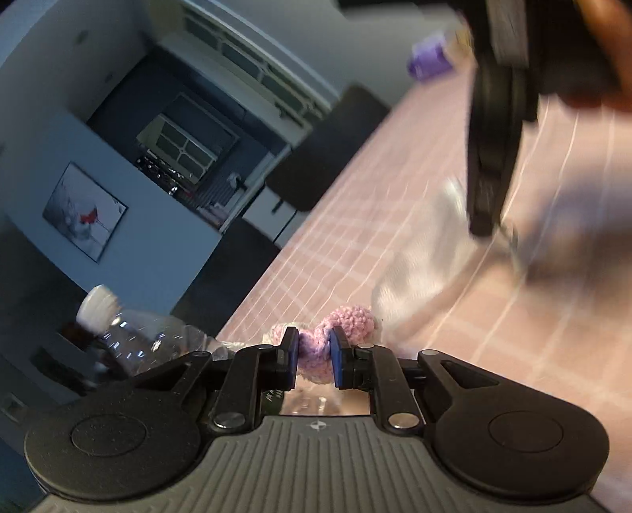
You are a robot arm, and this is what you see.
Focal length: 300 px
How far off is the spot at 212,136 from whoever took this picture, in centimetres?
227.1 cm
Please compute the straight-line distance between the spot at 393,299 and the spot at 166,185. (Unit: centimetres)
216.3 cm
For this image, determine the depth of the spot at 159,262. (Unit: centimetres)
175.8 cm
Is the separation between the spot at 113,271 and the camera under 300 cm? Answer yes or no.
yes
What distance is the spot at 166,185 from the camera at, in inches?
77.8 in
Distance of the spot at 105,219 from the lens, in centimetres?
158.0 cm
